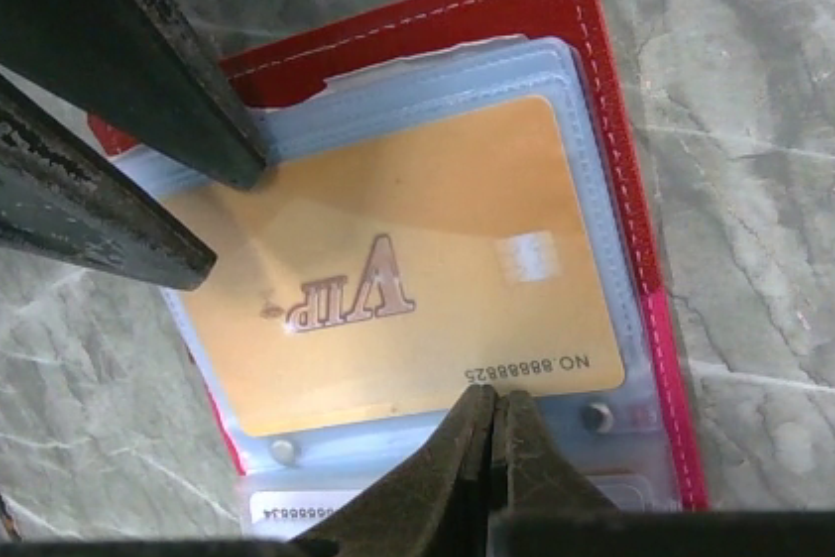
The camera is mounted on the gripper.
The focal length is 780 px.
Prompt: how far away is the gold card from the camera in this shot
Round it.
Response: 6 inches

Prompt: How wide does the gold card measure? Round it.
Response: 2 inches

